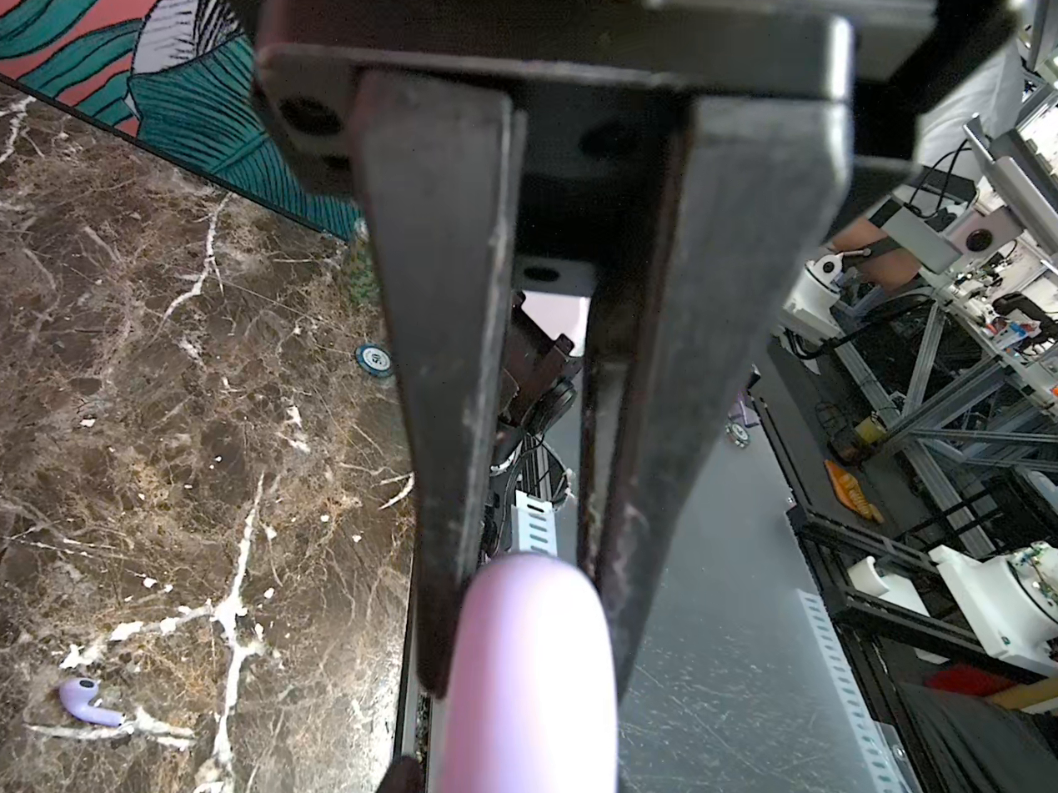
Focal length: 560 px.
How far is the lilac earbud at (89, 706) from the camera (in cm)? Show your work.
True size ≈ 2.9 cm
Endpoints: (68, 680), (106, 727)
Size in the image = sqrt((106 - 68)^2 + (727 - 680)^2) = 60 px
Distance = focal length * true size / size in the image = 560 * 2.9 / 60 = 27.1 cm
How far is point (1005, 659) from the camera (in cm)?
75.0
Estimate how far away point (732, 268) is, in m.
0.067
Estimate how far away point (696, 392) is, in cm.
7.1
